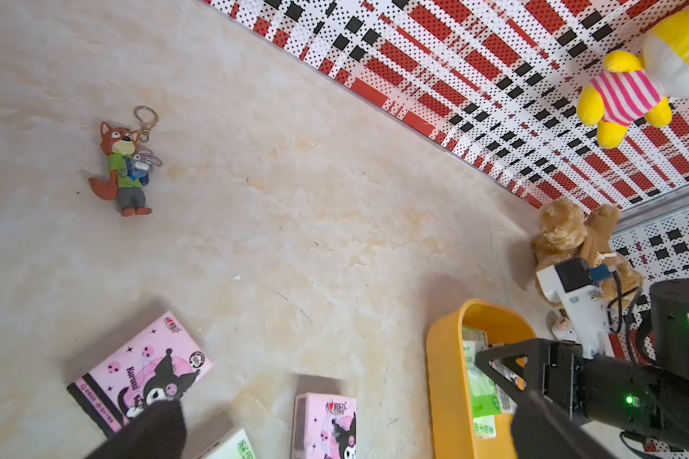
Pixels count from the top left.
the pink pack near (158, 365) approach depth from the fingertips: 0.117m
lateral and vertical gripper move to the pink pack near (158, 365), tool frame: 0.132m to the left and 0.114m down
